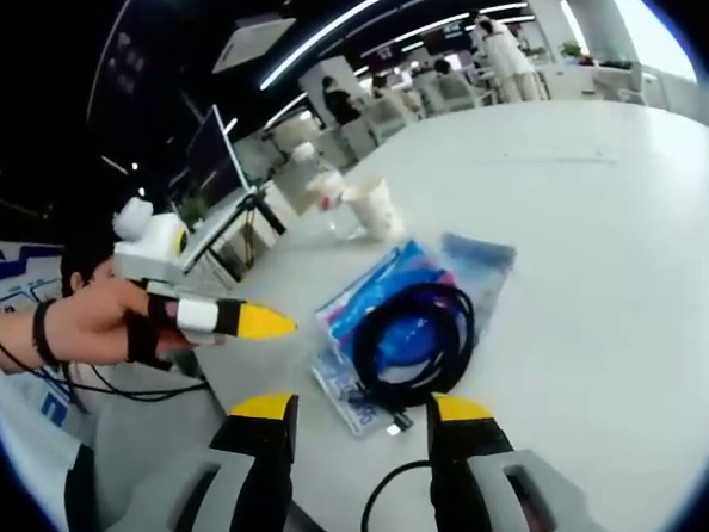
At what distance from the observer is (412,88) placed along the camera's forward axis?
8.118 feet

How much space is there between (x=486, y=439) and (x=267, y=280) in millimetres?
474

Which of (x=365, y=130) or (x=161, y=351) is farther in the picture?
(x=365, y=130)

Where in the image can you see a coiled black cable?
(413, 336)

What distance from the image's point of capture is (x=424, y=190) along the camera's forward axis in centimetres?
43.6

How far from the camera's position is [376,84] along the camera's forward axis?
2.212 m

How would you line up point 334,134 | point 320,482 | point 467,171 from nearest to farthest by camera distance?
point 320,482, point 467,171, point 334,134

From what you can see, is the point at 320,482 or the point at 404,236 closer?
the point at 320,482

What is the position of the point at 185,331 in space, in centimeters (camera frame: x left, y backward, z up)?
(14.0, -17.1, -5.2)

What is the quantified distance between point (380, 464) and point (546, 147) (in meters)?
0.561

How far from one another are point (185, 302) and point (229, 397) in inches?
7.52

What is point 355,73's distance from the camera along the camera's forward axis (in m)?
3.145

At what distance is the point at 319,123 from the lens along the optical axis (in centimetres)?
383.7

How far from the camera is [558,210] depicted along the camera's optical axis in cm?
23.3

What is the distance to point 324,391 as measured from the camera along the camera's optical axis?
22.4cm

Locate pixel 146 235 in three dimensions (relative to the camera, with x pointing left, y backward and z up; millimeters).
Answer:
(179, -162, 29)

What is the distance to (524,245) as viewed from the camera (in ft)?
0.754

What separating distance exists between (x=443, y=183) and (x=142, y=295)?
0.462m
